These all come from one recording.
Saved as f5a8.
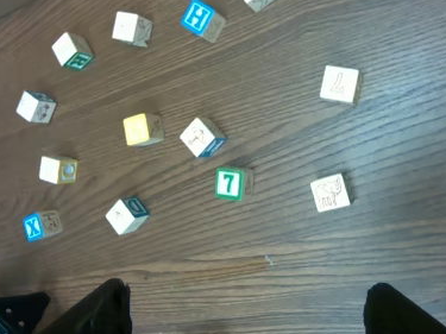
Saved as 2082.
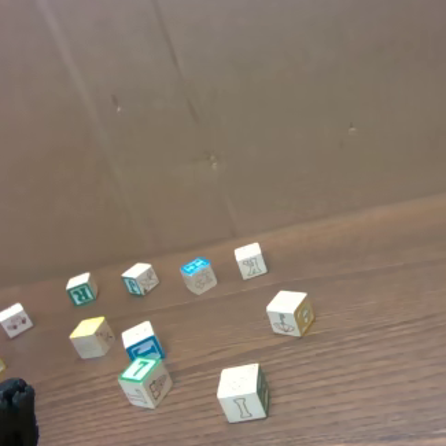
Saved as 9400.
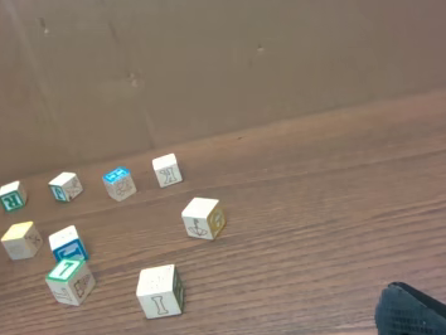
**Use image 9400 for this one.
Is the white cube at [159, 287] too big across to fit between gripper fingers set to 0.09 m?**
No.

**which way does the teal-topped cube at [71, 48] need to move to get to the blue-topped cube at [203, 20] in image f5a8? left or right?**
Right.

